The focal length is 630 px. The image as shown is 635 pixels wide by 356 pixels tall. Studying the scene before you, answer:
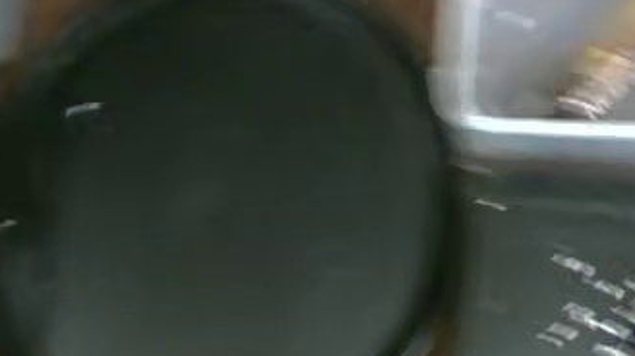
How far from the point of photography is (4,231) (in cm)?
46.0

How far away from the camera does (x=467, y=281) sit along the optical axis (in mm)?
394

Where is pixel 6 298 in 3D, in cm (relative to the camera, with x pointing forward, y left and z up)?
(44.8, 23.5, -9.2)

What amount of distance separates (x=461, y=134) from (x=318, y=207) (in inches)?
3.98

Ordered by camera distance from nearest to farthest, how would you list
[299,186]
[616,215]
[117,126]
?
[616,215]
[299,186]
[117,126]

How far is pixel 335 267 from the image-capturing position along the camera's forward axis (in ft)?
1.347

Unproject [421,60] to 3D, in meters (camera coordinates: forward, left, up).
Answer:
(0.417, -0.065, 0.075)

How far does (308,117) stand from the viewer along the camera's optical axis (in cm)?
43.6

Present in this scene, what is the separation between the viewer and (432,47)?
1.424 ft

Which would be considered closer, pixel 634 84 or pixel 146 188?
pixel 634 84

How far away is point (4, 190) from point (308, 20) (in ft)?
0.877

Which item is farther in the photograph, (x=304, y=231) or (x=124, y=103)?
(x=124, y=103)

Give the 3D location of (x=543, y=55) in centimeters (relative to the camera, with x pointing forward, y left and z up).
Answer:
(41.4, -13.9, 7.6)

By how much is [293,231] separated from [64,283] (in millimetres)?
176

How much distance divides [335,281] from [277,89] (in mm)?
139

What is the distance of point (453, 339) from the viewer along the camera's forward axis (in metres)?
0.390

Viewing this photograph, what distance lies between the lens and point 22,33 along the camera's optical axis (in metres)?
0.500

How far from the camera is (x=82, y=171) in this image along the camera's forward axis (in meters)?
0.459

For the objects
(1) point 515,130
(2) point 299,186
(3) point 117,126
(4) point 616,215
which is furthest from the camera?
(3) point 117,126

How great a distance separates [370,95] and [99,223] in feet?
0.704

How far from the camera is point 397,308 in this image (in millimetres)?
398

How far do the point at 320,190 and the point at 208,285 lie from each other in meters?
0.100

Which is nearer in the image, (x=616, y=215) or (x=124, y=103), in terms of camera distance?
(x=616, y=215)
